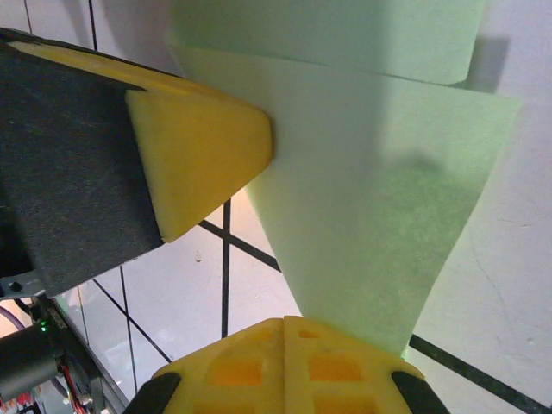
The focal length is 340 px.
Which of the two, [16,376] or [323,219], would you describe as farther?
[16,376]

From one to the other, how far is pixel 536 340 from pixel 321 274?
1.96 inches

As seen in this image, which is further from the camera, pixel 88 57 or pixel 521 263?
pixel 88 57

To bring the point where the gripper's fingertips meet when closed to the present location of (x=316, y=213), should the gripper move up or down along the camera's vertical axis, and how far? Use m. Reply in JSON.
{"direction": "up", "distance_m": 0.034}

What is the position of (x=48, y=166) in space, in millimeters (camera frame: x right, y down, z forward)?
(-47, -9, 69)

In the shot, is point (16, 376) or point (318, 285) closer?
point (318, 285)

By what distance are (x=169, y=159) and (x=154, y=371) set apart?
0.627 ft

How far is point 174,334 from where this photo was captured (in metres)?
0.180

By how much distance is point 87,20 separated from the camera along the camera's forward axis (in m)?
0.161

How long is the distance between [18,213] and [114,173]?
0.076 ft

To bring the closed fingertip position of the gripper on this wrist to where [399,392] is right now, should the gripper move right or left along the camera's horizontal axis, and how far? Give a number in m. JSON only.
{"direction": "right", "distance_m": 0.019}

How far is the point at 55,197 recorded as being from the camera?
0.238ft

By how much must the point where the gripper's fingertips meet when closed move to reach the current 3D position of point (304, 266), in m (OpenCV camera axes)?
(0.007, -0.018, 0.009)

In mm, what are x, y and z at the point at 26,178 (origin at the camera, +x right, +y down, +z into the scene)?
(-52, -7, 70)

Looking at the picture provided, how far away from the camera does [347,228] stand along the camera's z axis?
0.089 metres

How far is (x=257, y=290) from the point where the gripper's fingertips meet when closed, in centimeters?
3.0

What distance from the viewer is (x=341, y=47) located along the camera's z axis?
0.078 meters

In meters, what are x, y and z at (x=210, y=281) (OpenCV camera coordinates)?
(-0.027, 0.030, 0.142)

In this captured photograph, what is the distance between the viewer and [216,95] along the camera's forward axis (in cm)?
9.5

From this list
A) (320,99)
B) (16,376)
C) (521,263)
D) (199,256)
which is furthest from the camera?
(16,376)

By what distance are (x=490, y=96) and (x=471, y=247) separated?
29 millimetres

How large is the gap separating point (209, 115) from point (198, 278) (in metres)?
0.089

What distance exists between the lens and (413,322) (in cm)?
8.2

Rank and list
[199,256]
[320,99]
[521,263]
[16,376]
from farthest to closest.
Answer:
[16,376]
[199,256]
[320,99]
[521,263]

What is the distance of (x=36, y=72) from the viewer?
0.206 feet

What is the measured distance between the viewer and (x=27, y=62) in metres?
0.062

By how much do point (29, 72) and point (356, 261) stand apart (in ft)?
0.267
